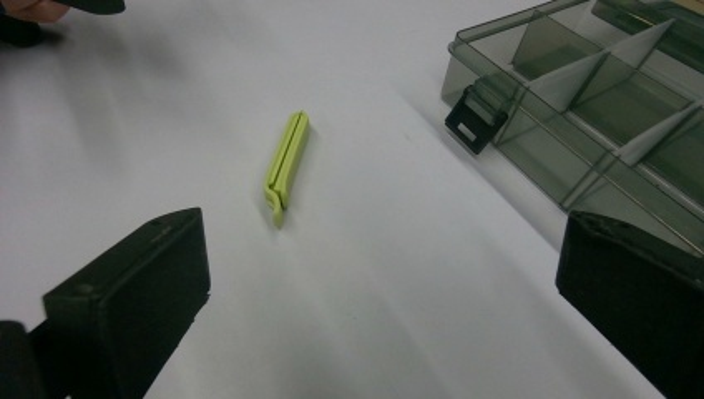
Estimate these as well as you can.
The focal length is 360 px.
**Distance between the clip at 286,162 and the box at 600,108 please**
Looks like 0.176 m.

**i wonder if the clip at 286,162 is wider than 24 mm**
No

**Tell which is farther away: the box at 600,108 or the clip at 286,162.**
That would be the box.

